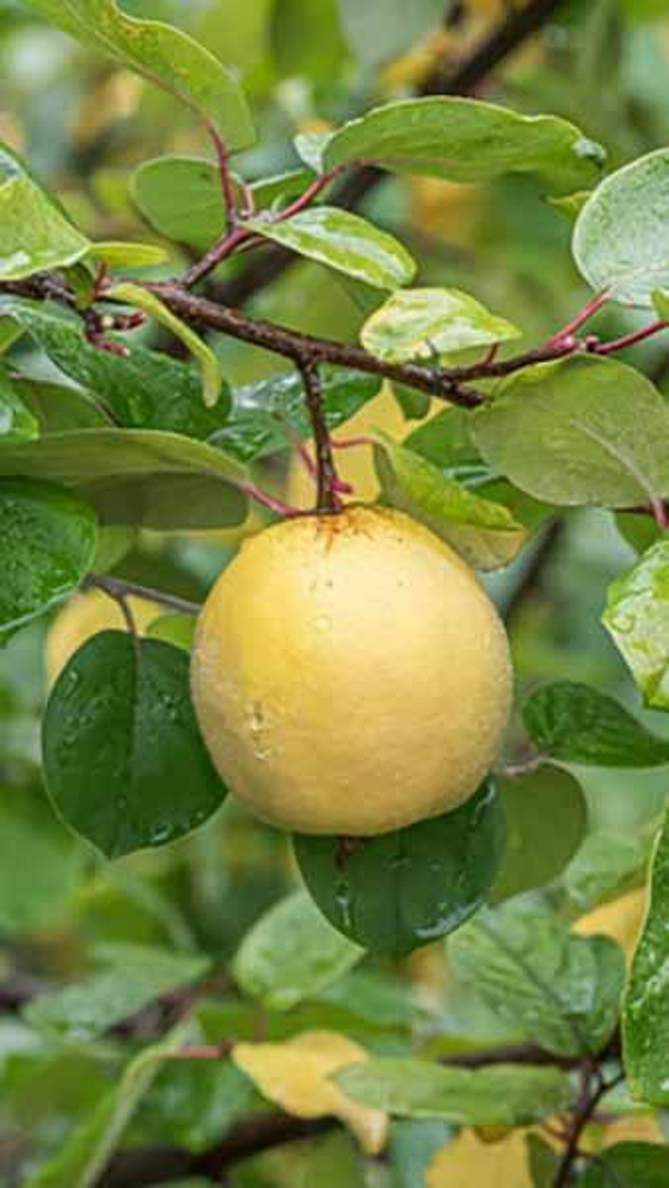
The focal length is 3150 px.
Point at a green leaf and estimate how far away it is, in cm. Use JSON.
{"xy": [468, 143], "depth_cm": 79.1}
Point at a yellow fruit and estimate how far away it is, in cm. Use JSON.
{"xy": [351, 674], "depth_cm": 74.3}
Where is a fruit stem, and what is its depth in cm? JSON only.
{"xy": [321, 440], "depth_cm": 77.4}
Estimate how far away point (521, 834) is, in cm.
89.5
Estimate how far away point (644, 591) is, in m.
0.720
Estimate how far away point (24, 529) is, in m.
0.772
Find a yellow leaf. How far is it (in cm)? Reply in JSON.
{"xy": [311, 1082], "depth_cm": 102.4}
